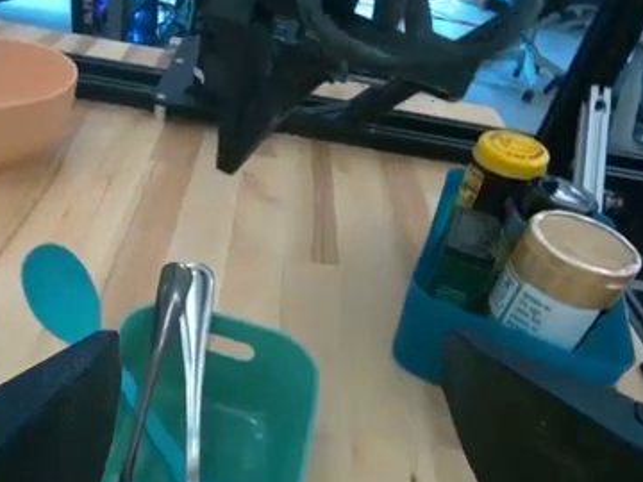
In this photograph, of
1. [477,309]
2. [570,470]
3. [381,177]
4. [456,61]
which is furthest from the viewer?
[381,177]

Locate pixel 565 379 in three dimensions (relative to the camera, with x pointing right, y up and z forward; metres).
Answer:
(0.035, -0.020, 0.088)

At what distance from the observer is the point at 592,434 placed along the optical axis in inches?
2.90

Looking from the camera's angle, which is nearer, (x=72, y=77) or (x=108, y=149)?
(x=72, y=77)

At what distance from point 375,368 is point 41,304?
0.210m

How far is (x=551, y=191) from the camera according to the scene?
1.293 feet

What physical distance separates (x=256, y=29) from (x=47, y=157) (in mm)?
308

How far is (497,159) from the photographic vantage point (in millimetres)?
423

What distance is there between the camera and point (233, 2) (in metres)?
0.265

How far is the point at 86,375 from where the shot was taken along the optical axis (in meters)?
0.081

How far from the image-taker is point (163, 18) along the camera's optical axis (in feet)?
8.613

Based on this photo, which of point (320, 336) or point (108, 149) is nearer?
point (320, 336)

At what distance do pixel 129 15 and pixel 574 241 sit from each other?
190.2 centimetres

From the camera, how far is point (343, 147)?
630 mm

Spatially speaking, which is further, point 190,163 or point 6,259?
point 190,163

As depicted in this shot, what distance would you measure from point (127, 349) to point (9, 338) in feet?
0.323

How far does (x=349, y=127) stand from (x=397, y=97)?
2.33 inches

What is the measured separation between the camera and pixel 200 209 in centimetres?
47.9

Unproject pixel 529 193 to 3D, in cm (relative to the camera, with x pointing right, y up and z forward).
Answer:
(13.1, 3.0, 39.3)

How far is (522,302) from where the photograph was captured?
0.340m

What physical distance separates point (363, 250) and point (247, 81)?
23.1 centimetres

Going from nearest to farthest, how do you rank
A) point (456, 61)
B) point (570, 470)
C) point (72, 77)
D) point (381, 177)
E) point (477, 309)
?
point (570, 470) < point (456, 61) < point (477, 309) < point (72, 77) < point (381, 177)

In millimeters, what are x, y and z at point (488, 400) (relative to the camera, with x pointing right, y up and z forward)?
(26, -25, 95)
